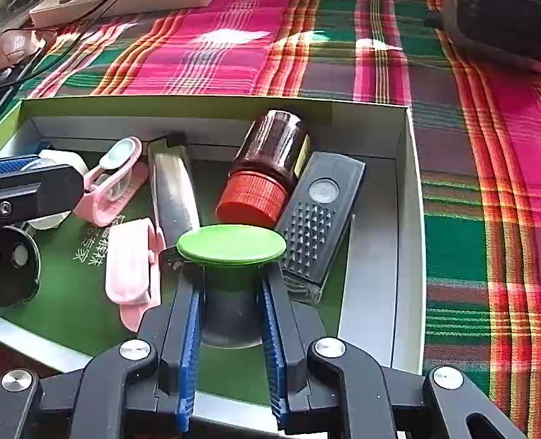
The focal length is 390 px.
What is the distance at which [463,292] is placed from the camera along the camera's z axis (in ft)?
0.50

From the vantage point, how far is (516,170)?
0.19 meters

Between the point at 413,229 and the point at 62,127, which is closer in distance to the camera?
the point at 413,229

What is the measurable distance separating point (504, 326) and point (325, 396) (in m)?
0.11

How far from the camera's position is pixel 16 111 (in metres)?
0.21

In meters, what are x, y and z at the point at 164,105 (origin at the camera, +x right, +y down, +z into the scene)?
(-0.056, -0.061, 0.196)

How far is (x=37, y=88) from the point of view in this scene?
28.6 centimetres

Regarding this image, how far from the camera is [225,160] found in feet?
0.68

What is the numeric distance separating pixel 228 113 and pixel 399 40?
0.18m

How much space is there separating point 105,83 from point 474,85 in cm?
28.1

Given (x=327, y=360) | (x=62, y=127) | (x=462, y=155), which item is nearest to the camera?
(x=327, y=360)

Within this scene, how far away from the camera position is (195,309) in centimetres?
9.6

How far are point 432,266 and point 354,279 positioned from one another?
0.122ft

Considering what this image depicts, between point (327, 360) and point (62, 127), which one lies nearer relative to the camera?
point (327, 360)

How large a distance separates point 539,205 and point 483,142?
54mm

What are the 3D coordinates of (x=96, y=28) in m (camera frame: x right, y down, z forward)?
(-0.189, -0.208, 0.356)

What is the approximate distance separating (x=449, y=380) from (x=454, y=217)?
0.12 meters

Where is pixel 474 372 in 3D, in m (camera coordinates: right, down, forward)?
(0.082, 0.062, 0.130)

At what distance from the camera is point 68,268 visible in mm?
170

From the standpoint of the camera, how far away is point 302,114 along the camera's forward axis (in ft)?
0.60

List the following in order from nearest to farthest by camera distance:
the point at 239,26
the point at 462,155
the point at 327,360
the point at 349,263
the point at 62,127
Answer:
the point at 327,360, the point at 349,263, the point at 462,155, the point at 62,127, the point at 239,26

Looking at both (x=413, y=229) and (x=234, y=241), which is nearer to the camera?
(x=234, y=241)

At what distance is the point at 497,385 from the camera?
0.12 metres
